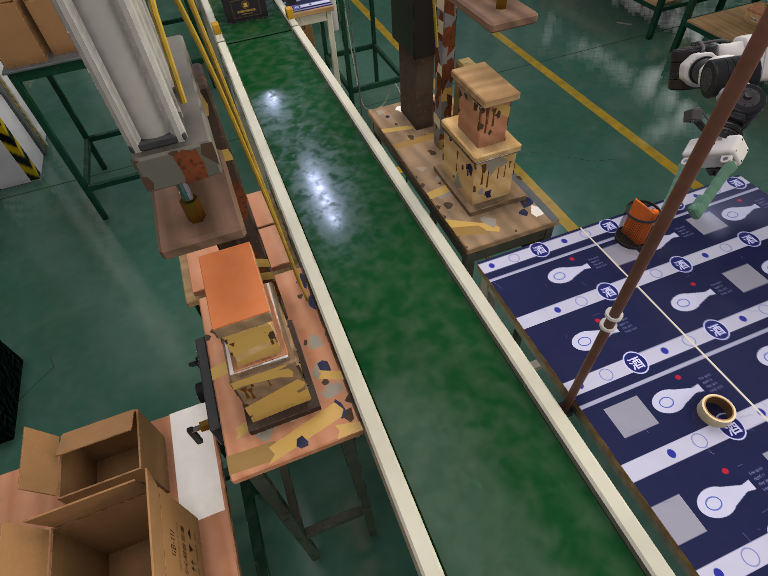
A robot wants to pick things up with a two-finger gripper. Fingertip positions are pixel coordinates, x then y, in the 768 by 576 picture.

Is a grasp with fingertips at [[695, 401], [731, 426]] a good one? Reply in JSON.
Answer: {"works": true}

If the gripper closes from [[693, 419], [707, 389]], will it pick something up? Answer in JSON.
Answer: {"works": false, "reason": "slips"}

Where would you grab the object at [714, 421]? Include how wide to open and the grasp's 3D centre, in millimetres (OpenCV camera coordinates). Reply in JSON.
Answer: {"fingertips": [[695, 397], [734, 428]], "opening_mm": 81, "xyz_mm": [647, 244, 958]}

